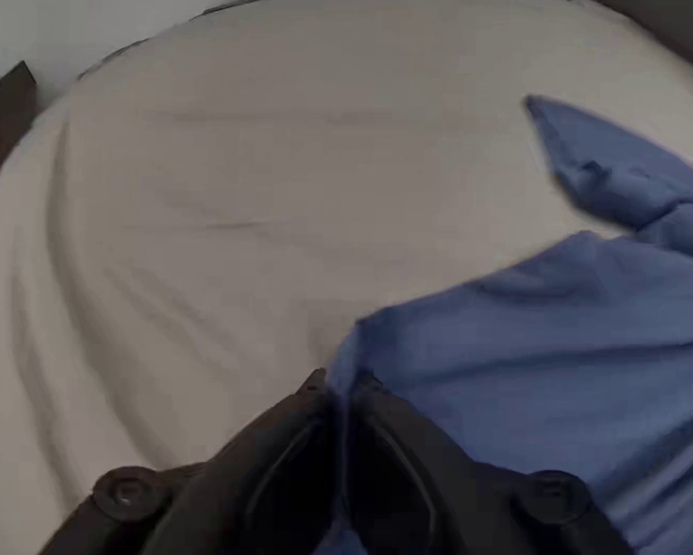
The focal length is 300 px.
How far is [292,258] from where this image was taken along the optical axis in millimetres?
161

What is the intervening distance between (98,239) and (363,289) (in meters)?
0.225

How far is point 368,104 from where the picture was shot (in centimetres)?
22.5

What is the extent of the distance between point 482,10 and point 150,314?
25.26 inches

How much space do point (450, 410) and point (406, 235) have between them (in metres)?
0.091

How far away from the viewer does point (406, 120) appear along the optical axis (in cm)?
20.7

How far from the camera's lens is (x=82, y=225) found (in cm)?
21.1

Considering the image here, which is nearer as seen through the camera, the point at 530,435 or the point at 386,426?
the point at 386,426

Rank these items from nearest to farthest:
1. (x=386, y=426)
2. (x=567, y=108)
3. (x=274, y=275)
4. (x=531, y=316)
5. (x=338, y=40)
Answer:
(x=386, y=426), (x=531, y=316), (x=274, y=275), (x=567, y=108), (x=338, y=40)

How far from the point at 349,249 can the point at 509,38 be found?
0.392m

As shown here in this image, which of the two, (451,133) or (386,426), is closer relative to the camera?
(386,426)

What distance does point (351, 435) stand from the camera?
0.087 metres

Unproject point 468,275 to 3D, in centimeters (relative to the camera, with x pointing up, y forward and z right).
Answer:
(0.0, 14.2, 6.1)

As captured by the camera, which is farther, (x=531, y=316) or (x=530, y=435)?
(x=531, y=316)

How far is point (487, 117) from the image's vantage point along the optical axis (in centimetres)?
19.8

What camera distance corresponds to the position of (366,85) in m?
0.243

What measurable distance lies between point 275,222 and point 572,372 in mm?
177

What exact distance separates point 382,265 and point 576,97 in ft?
0.893

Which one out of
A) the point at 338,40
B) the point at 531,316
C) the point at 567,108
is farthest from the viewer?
the point at 338,40

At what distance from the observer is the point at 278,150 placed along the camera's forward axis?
0.210 m

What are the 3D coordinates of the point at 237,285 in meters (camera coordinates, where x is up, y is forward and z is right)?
(-0.005, 0.156, -0.059)

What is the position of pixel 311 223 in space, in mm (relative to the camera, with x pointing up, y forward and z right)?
(31, 170, -20)

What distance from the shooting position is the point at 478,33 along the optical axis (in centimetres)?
29.1
